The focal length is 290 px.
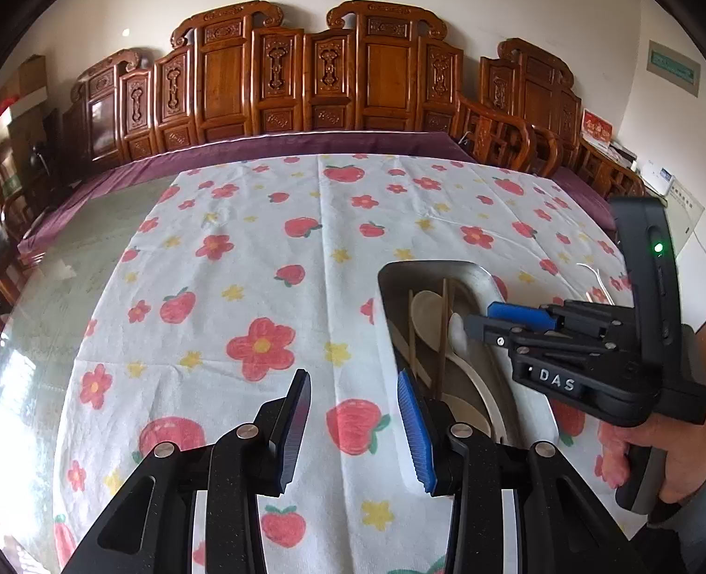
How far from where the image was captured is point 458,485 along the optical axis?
0.198 feet

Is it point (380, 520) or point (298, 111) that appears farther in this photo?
point (298, 111)

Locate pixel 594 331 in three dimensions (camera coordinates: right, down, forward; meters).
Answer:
(0.167, 0.027, 0.144)

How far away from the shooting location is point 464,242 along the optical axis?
0.392 meters

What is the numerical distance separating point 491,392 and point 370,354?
12.4 centimetres

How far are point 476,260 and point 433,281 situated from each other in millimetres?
122

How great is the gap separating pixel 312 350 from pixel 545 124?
1.622 meters

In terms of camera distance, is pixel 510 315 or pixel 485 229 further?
pixel 485 229

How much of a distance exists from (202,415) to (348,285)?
0.672 feet

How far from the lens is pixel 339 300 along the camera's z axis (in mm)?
305

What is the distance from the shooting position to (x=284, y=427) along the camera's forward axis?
8.1cm

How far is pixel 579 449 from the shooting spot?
0.186 metres

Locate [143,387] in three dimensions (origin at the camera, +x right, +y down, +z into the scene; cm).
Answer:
(-21.2, 9.6, 21.7)

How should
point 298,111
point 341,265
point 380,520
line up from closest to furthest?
point 380,520 < point 341,265 < point 298,111

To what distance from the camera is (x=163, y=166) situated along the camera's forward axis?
864 millimetres

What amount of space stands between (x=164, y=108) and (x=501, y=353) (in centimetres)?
148.8

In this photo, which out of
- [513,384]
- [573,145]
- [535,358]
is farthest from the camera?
[573,145]

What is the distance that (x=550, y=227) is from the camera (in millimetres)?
460

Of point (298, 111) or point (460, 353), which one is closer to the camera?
point (460, 353)

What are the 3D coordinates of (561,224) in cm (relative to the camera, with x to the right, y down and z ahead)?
(44.1, -14.1, 47.9)

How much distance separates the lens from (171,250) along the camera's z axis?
35.5cm

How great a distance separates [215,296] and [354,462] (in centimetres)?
23.1

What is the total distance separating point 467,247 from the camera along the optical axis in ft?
1.263
